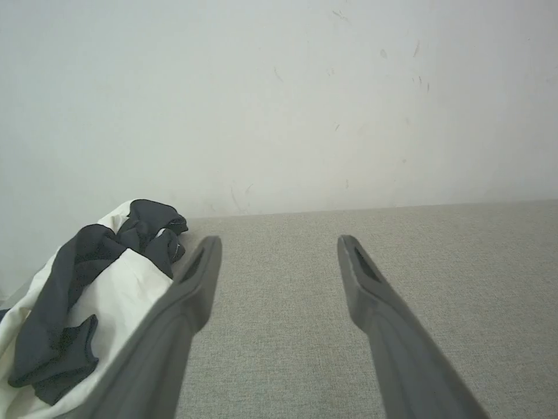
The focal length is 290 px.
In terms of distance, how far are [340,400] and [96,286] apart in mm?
248

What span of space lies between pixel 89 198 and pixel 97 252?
1.426 ft

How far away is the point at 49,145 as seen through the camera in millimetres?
607

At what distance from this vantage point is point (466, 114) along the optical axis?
0.563 m

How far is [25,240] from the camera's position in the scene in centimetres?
72.9

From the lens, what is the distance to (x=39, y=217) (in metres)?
0.695

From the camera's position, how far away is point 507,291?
0.294m

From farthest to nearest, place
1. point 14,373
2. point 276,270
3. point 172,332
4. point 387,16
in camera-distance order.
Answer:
point 387,16 → point 276,270 → point 14,373 → point 172,332

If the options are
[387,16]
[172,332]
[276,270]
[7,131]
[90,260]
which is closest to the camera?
[172,332]

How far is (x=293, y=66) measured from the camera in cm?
52.9

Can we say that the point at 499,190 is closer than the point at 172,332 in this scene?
No

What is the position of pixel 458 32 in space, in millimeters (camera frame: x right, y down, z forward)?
(329, -324, 492)

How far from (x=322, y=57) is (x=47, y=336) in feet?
1.798

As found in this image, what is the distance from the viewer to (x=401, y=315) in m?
0.068

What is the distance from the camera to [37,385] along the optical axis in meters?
0.229

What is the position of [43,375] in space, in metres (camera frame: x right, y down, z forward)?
(-0.186, 0.131, 0.226)

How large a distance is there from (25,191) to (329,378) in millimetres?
777

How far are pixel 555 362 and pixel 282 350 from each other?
234 mm

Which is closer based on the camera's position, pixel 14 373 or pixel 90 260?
pixel 14 373

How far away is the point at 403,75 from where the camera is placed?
20.92 inches

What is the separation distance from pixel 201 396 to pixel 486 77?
68.9cm

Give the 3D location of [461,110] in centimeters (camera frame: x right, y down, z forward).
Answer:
(37.2, -20.3, 55.9)
